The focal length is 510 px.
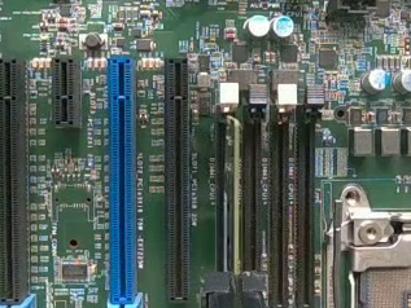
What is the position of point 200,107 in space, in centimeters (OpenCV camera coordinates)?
(-0.2, -1.8, 19.4)

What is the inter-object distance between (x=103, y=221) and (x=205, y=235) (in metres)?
0.04

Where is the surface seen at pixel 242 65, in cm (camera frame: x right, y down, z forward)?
(1.4, -3.4, 19.4)

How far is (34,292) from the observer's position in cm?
19.8

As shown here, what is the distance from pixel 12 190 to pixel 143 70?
2.61 inches

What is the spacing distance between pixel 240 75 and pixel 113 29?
5.1cm

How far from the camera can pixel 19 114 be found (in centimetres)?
18.8

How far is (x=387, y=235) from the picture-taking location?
200mm

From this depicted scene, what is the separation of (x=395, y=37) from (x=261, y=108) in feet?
0.21

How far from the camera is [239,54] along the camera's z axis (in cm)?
19.3

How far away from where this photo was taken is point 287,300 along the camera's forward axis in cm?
20.0

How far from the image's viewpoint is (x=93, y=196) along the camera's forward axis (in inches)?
7.71

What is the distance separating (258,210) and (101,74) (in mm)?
79

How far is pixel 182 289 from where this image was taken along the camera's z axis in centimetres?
19.4

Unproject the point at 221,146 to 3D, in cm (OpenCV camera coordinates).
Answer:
(0.6, -0.3, 19.4)

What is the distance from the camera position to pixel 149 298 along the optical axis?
0.656ft

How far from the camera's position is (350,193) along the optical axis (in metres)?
0.20

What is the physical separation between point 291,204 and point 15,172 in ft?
0.34
